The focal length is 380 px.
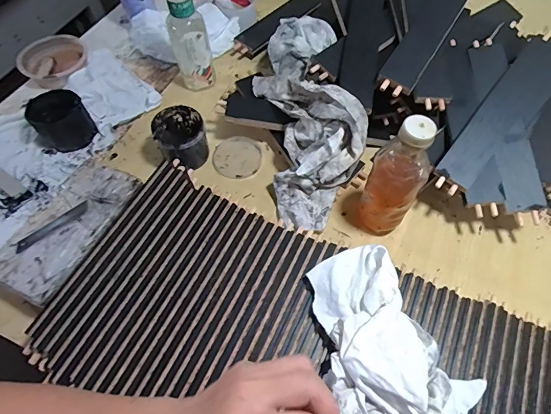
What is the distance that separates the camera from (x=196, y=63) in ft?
2.188

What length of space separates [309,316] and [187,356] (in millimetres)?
149

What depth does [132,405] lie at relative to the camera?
302 millimetres

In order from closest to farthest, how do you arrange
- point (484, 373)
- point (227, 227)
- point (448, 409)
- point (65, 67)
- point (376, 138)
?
point (448, 409) < point (484, 373) < point (227, 227) < point (376, 138) < point (65, 67)

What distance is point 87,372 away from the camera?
44.0 centimetres

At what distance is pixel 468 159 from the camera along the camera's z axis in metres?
0.527

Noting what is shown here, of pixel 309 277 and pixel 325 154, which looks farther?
pixel 325 154

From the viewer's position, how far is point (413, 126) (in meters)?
0.417

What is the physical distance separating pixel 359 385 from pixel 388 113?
0.436 metres

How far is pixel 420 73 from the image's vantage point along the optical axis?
0.559 m

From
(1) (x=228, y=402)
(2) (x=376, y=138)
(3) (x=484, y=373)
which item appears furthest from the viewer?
(2) (x=376, y=138)

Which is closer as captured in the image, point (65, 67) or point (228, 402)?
point (228, 402)

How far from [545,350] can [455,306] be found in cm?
11.2

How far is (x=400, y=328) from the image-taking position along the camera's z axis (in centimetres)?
40.6

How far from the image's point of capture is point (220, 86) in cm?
73.5

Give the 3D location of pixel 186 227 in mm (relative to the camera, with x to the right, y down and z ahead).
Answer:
(-121, 28, 528)

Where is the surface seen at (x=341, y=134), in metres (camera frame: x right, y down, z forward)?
(0.095, -0.104, 0.535)

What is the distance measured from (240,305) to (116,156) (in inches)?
13.59

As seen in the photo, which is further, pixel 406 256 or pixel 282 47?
pixel 282 47

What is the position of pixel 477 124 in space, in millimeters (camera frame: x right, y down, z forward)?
(298, -122, 537)

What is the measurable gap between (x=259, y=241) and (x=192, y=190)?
125 mm

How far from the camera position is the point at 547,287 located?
0.527m

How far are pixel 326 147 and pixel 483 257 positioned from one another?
290 mm
